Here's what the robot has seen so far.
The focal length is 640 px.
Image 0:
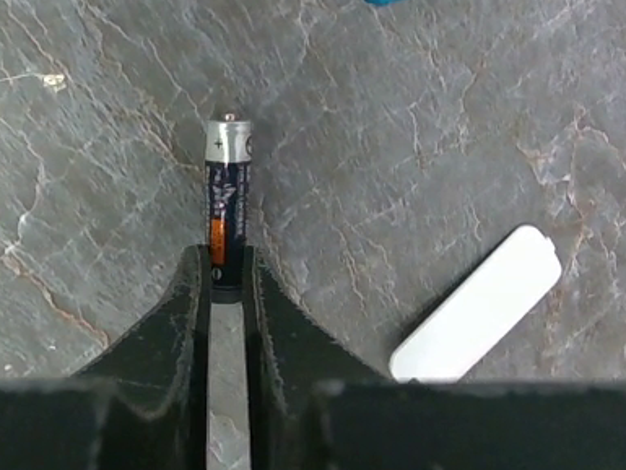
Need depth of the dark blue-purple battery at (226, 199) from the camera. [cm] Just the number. 14.0
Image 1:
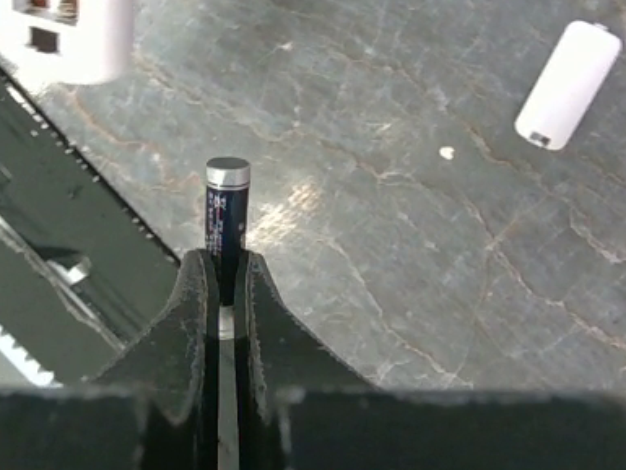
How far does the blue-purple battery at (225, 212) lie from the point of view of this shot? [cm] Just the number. 13.9
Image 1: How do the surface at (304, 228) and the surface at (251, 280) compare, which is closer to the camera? surface at (251, 280)
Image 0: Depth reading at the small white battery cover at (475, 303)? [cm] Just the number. 19.4
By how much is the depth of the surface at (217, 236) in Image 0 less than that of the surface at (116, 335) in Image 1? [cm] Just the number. 23.3
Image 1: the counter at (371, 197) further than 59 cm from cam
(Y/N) N
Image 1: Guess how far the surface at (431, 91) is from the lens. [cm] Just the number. 32.6
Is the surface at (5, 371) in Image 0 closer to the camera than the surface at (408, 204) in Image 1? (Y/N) Y
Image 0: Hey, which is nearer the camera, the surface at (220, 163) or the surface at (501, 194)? surface at (220, 163)
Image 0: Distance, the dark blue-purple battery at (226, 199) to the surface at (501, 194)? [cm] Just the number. 8.5
